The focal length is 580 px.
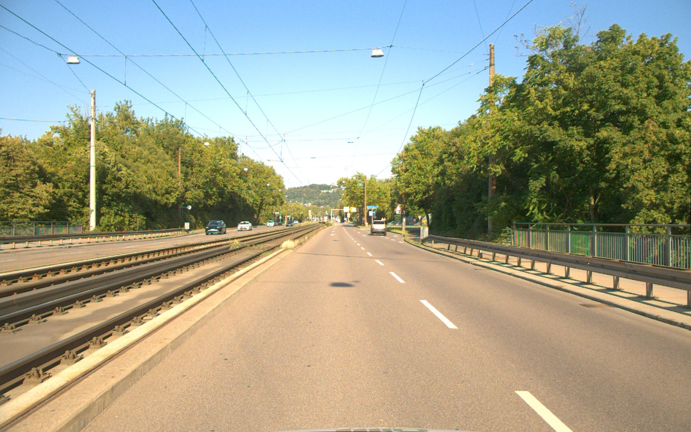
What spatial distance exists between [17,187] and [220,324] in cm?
4337

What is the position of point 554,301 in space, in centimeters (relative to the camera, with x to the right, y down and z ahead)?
(394, 164, 1127)

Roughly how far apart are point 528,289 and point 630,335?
18.1 ft

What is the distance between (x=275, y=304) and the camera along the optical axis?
10.1m

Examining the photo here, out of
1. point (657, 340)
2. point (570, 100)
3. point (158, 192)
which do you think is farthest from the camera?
point (158, 192)

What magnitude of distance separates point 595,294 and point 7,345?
1039 cm

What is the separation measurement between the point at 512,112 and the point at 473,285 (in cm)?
1905

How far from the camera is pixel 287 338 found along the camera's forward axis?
7.34 meters

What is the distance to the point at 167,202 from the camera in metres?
72.7

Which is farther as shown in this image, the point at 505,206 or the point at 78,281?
the point at 505,206

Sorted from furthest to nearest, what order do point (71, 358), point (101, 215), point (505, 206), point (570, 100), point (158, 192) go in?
point (158, 192) > point (101, 215) > point (505, 206) > point (570, 100) > point (71, 358)

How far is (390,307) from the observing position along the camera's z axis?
1008cm

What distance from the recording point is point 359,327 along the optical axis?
320 inches

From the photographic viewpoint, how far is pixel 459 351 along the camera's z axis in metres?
6.82

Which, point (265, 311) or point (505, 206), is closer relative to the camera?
point (265, 311)

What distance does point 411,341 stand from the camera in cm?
728

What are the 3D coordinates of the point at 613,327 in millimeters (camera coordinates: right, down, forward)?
(3916, 1639, 8672)

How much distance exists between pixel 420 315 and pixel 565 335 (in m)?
2.23

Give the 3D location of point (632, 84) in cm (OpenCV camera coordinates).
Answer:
(1293, -561, 2666)

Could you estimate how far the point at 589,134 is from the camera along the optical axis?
30.6 m

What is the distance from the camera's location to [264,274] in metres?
14.7

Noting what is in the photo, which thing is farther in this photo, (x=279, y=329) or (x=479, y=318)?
(x=479, y=318)

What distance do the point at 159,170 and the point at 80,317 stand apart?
69.6 meters
